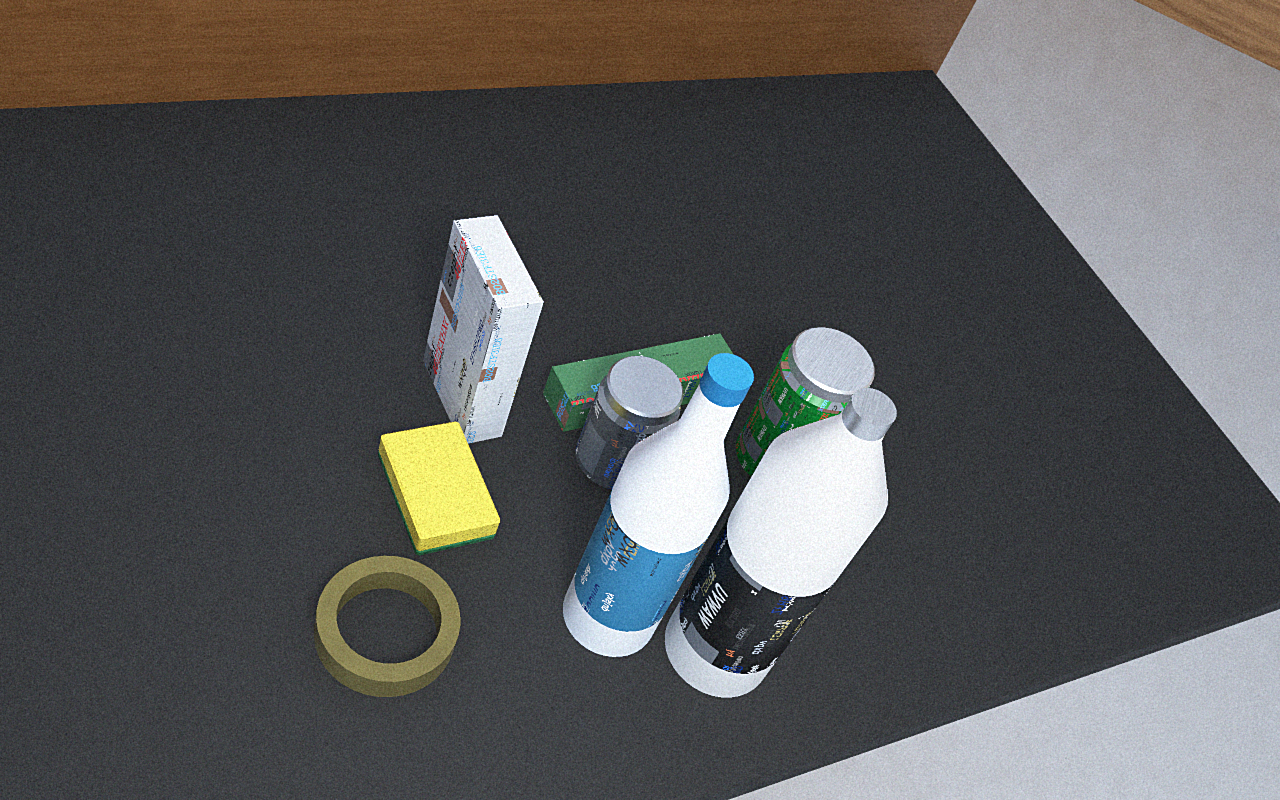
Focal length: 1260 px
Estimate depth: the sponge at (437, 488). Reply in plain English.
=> From the viewpoint of this photo, the sponge at (437, 488) is 39.3 inches away.
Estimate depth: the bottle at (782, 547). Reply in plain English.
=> From the viewpoint of this photo, the bottle at (782, 547) is 32.8 inches away.
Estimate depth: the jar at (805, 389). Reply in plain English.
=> From the viewpoint of this photo, the jar at (805, 389) is 40.8 inches away.
